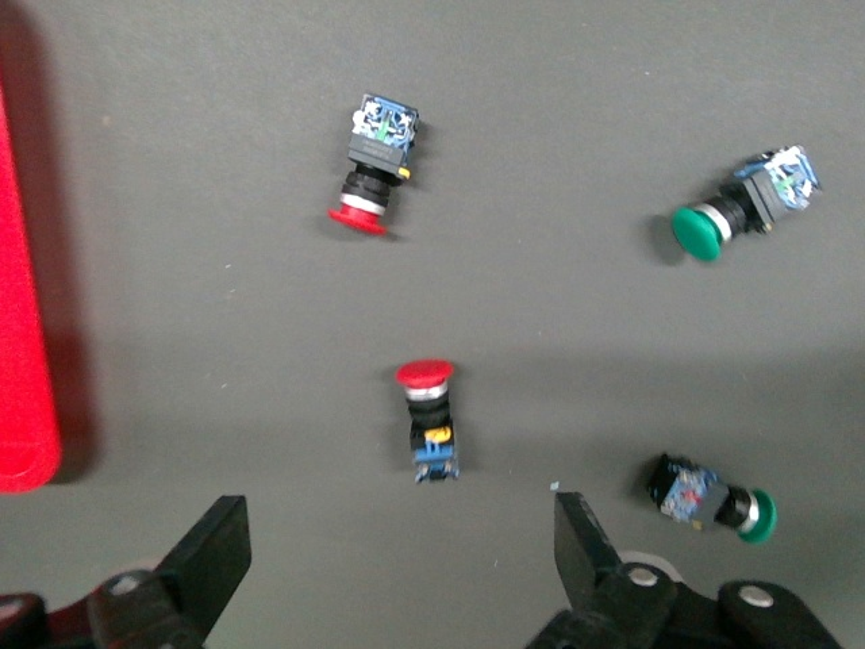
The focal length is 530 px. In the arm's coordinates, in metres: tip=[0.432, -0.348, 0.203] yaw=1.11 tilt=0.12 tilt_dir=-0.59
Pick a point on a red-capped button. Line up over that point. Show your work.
Red-capped button: pixel (427, 372)
Going straight down, the gripper lands at: (425, 361)
Error right in the picture ≈ 0.001 m
Error up in the picture ≈ -0.005 m
Picture right, in the arm's axes = (cos(yaw), sin(yaw)) = (cos(1.11), sin(1.11)) = (0.445, 0.896)
Picture up, in the arm's axes = (-sin(yaw), cos(yaw)) = (-0.896, 0.445)
Move = error right × picture right + error up × picture up = 0.001 × (0.445, 0.896) + (-0.005) × (-0.896, 0.445) = (0.005, -0.001) m
Target = tip + move = (0.432, -0.348) + (0.005, -0.001) = (0.437, -0.349) m
Distance to move = √(0.005² + (-0.001)²) = 0.005 m
Lined up already (within 0.02 m)? 0.005 < 0.02, so yes
